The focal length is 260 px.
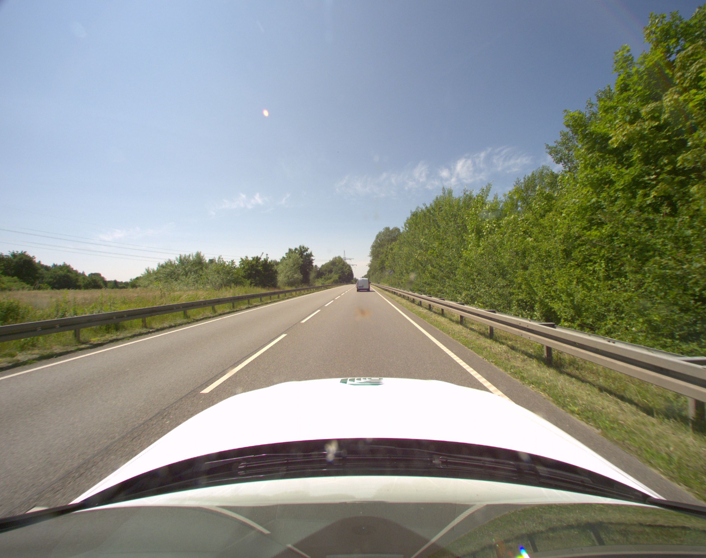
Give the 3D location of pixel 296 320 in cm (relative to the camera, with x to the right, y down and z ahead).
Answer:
(-236, 162, 1008)

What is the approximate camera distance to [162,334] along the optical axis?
7.76 metres

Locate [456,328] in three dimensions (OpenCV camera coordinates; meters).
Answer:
(2.85, 1.45, 7.60)

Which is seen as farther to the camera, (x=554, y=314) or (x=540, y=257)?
(x=540, y=257)

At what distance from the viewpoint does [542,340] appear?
4.07 m

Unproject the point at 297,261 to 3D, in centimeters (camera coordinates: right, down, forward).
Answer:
(-1016, -260, 4463)

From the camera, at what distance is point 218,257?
1111 inches

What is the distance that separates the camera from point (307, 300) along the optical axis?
2005 cm

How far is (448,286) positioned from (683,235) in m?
10.1

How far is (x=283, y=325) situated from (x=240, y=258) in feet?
92.9

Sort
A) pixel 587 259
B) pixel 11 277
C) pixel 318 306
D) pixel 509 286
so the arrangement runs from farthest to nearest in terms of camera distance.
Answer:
pixel 11 277 → pixel 318 306 → pixel 509 286 → pixel 587 259

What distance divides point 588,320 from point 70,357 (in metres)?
11.3

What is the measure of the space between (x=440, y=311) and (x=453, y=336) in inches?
153

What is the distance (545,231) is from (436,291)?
8017mm

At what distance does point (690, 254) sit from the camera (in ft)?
12.1

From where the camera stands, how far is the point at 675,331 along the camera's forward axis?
14.1 ft

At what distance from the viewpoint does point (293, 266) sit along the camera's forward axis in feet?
147

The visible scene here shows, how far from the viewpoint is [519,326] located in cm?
481

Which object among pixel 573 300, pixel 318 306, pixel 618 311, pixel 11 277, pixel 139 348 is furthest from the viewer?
pixel 11 277

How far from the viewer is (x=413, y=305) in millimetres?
14468

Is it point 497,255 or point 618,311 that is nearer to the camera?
point 618,311

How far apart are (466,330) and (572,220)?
18.4 feet
